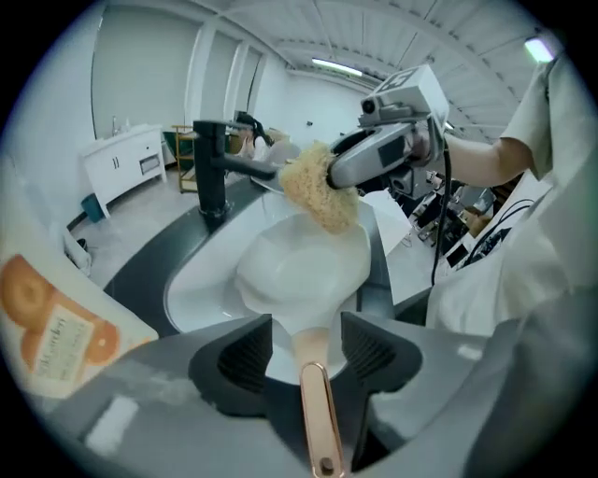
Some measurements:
Q: Say the depth of the spot at pixel (198, 163). I need it in cm. Use a full sentence.
A: The distance between the lens and the spot at pixel (198, 163) is 20.3 centimetres.
Q: Does the camera see the spot at pixel (302, 118) from a shorter distance than the spot at pixel (339, 164)? True or false?
A: False
Q: If I drew a straight line from the spot at pixel (198, 163) to the spot at pixel (339, 164), how long would it be? I need it in cm. Use a full sentence.
A: The segment joining the spot at pixel (198, 163) and the spot at pixel (339, 164) has a length of 25.3 centimetres.
Q: How far are the spot at pixel (302, 118) and the spot at pixel (234, 140) from each other? I need it in cm. Use a full sentence.
A: The actual distance between the spot at pixel (302, 118) and the spot at pixel (234, 140) is close to 254.0 centimetres.
Q: Could you estimate how far the spot at pixel (262, 171) is from the camera? I need it in cm. Use a full sentence.
A: In camera coordinates, the spot at pixel (262, 171) has a depth of 21.6 centimetres.
